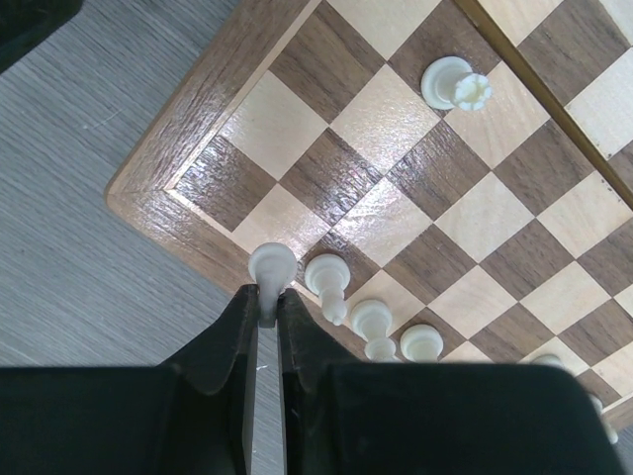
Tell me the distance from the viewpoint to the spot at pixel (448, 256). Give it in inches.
7.6in
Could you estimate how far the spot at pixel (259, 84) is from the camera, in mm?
155mm
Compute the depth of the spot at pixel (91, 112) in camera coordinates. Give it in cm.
17.9cm
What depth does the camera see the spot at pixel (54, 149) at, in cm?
18.4cm
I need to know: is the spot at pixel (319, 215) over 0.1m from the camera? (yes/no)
yes
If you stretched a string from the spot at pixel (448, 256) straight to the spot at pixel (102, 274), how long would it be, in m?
0.170m
